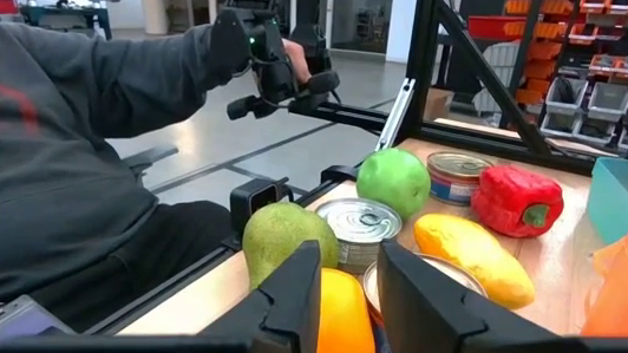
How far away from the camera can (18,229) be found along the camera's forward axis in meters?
0.475

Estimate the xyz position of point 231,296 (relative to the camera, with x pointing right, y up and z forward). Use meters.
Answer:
(-0.068, -0.100, 0.312)

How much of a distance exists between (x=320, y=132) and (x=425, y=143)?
8.051ft

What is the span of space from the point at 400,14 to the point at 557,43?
3.136 meters

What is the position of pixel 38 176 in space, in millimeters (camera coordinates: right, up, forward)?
(-372, 0, 508)

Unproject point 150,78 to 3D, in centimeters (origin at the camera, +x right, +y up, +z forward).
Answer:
(-25.7, 15.4, 60.3)

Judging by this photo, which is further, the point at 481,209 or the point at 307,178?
the point at 307,178

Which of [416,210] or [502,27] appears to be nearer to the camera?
[416,210]

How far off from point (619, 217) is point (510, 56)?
2.316m

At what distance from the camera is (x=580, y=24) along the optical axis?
6.107ft

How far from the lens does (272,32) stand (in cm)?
52.1

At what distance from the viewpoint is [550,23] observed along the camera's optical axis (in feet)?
7.136

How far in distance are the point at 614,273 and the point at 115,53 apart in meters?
0.669

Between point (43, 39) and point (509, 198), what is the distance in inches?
26.64

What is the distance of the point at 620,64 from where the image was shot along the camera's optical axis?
5.843 ft

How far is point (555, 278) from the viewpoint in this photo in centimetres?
35.6

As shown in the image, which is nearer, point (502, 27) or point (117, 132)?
point (117, 132)

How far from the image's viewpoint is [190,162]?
2.421 metres

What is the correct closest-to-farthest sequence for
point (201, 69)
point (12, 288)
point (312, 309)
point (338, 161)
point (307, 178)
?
point (312, 309)
point (12, 288)
point (201, 69)
point (307, 178)
point (338, 161)

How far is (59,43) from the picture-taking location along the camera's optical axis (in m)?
0.585

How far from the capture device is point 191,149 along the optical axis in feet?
8.643

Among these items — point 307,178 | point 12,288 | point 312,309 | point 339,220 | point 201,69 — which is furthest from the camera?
point 307,178
